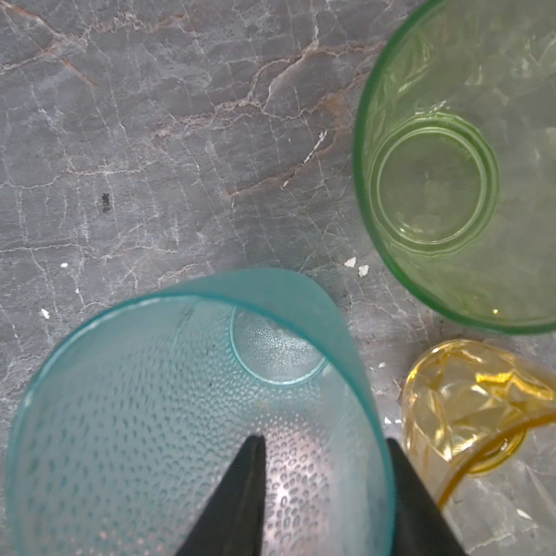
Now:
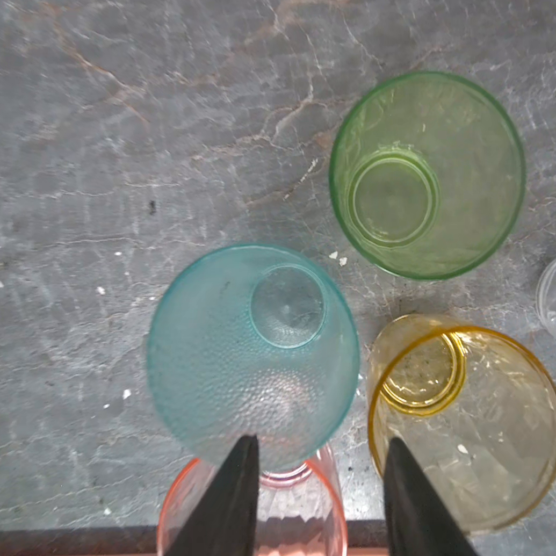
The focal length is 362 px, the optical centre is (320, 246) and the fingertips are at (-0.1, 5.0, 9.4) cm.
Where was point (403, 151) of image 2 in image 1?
[447, 117]
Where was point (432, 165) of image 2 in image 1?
[488, 135]
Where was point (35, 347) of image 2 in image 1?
out of view
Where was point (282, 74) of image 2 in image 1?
[276, 11]
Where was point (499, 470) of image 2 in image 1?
out of view
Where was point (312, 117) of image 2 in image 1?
[319, 73]
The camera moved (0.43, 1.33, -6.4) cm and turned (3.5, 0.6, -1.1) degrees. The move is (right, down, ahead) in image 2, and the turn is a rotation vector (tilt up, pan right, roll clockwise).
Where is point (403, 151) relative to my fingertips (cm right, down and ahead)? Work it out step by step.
Same point in image 1: (447, 117)
Lens distortion: small
Corrected for the turn = (447, 117) rotated by (-3.5, -0.6, 1.1) degrees = (443, 144)
Shift in x = 443 − 403 = 40 px
Pixels from centre = 443 − 320 = 123 px
Depth = (focal length × move right − pixels from centre × move ahead) ÷ shift = (362 × 0.43 − 123 × (-6.4)) ÷ 40 = (155.66 − (-787.2)) ÷ 40 = 942.86 ÷ 40 = 23.6 cm
Right of the camera ≈ 5.4 cm
Down from the camera ≈ -5.8 cm
Offset = (right, down, depth) − fingertips = (5.4, -5.8, 23.6) − (-0.1, 5.0, 9.4) = (5.5, -10.8, 14.2) cm
Between the fingers? no
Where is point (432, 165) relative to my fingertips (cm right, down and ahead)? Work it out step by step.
Same point in image 1: (488, 135)
Lens distortion: small
Corrected for the turn = (488, 135) rotated by (-3.5, -0.6, 1.1) degrees = (483, 162)
Shift in x = 483 − 432 = 51 px
Pixels from centre = 483 − 320 = 163 px
Depth = (focal length × move right − pixels from centre × move ahead) ÷ shift = (362 × 0.43 − 163 × (-6.4)) ÷ 51 = (155.66 − (-1043.2)) ÷ 51 = 1198.86 ÷ 51 = 23.5 cm
Right of the camera ≈ 7.3 cm
Down from the camera ≈ -5.0 cm
Offset = (right, down, depth) − fingertips = (7.3, -5.0, 23.5) − (-0.1, 5.0, 9.4) = (7.4, -10.0, 14.1) cm
Between the fingers? no
